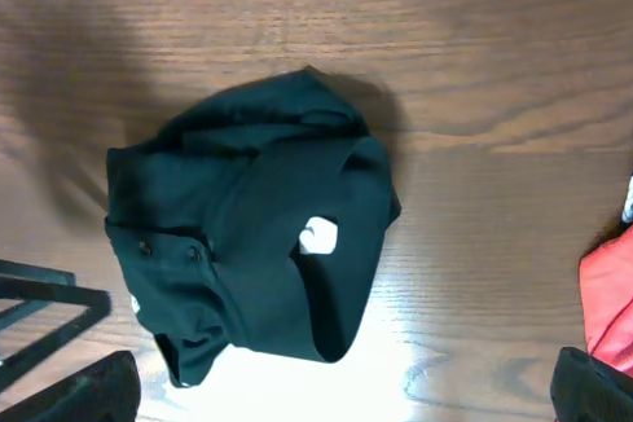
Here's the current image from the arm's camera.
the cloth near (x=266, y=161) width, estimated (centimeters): 21
